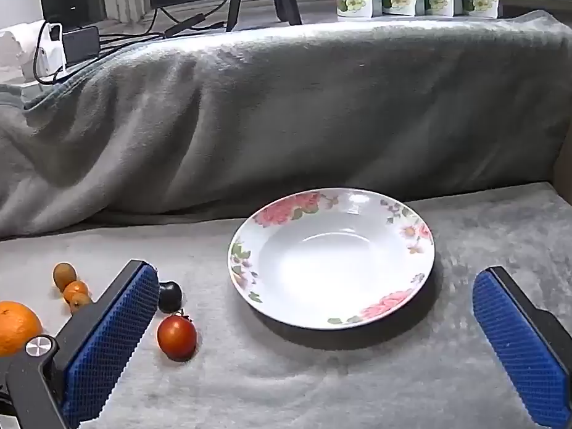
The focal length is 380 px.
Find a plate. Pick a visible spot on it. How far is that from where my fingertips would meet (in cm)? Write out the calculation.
Where the fingertips would meet: at (316, 264), depth: about 12.9 cm
Plate: at (331, 256), depth: about 35.3 cm
Forward = object depth - fingertip depth = 35.3 - 12.9 = 22.4 cm
Right of the fingertips: about 1.6 cm
Down from the fingertips: about 5.6 cm
Total distance = sqrt(forward^2 + right^2 + down^2) = sqrt(22.4^2 + 1.6^2 + 5.6^2) = 23.1 cm
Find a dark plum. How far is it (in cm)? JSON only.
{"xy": [169, 294], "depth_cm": 30.4}
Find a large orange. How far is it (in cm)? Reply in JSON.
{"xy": [8, 328], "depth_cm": 21.8}
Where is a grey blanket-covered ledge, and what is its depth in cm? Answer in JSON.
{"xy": [261, 114], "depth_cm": 37.6}
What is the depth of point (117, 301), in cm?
8.5
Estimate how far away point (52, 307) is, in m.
0.300
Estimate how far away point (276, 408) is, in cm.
21.9
